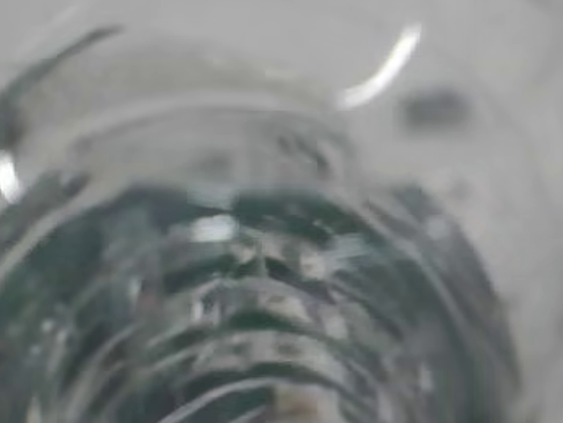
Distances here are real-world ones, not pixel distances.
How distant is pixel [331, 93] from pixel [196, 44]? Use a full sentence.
Measured point to point, pixel [196, 44] and pixel [331, 93] are 2.5 inches apart.
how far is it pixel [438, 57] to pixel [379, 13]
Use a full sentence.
In the real scene, pixel [438, 57] and pixel [379, 13] are separated by 1.3 inches, point to point.
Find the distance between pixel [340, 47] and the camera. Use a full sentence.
The photo places pixel [340, 47] at a depth of 14.5 inches.
